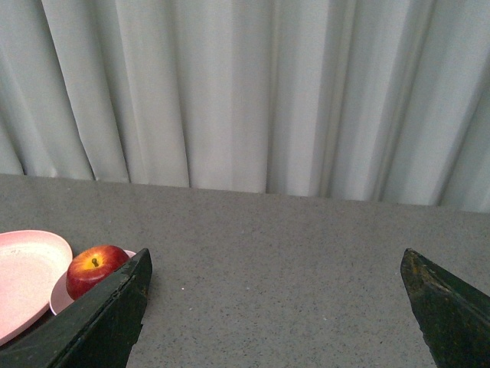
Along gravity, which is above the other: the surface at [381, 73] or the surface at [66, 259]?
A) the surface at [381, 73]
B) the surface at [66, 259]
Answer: A
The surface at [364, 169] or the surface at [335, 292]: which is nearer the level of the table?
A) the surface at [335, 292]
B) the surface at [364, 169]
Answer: A
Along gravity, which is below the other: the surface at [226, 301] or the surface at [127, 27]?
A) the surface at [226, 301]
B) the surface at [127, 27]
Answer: A
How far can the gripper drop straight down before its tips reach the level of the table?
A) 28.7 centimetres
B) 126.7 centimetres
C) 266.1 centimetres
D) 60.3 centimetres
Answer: A
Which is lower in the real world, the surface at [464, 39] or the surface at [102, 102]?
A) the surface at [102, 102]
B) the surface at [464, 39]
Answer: A
